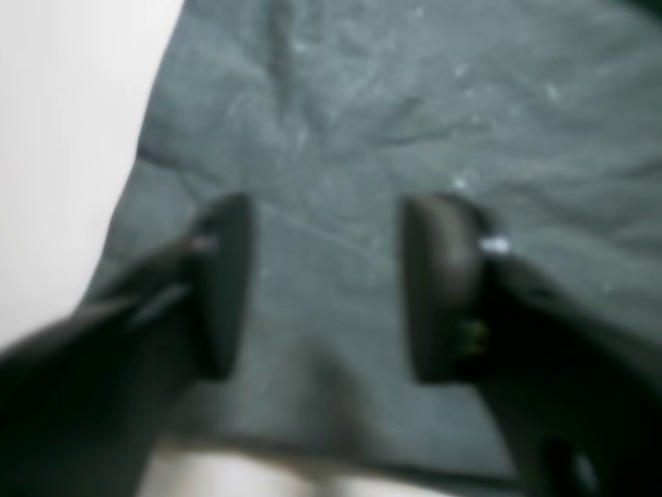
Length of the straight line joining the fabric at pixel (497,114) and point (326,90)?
7.2 centimeters.
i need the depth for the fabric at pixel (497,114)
18.5 centimeters.
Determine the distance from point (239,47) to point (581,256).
16.3 centimeters.
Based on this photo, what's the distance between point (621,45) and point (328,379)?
18.9 centimeters.
